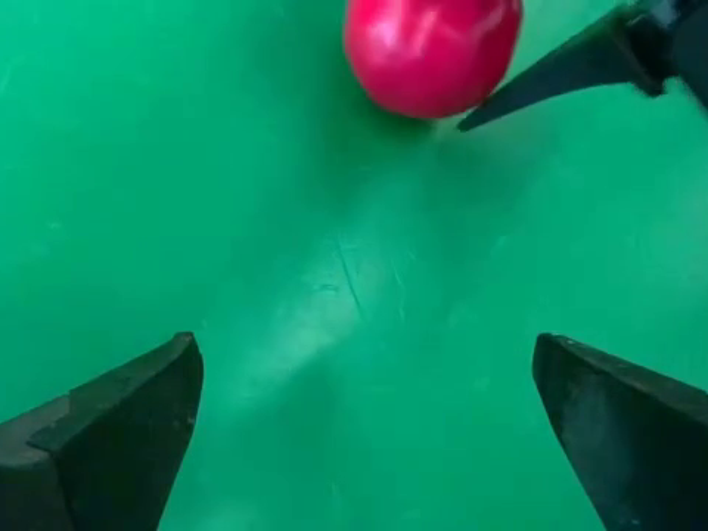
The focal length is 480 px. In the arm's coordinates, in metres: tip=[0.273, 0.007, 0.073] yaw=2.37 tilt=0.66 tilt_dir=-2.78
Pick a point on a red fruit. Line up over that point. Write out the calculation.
Red fruit: at (428, 46)
Where the gripper would land: (289, 366)
Gap right in the image ≈ 0.033 m
Gap up in the image ≈ 0.108 m
Image right, in the arm's axes = (cos(yaw), sin(yaw)) = (cos(2.37), sin(2.37)) = (-0.717, 0.697)
Image up, in the arm's axes = (-sin(yaw), cos(yaw)) = (-0.697, -0.717)
Move = gap right × image right + gap up × image up = 0.033 × (-0.717, 0.697) + 0.108 × (-0.697, -0.717) = (-0.099, -0.054) m
Goal = tip + move = (0.273, 0.007) + (-0.099, -0.054) = (0.174, -0.047) m
Length of the move = √((-0.099)² + (-0.054)²) = 0.113 m
Already lined up (within 0.02 m)? 0.113 ≥ 0.02, so no
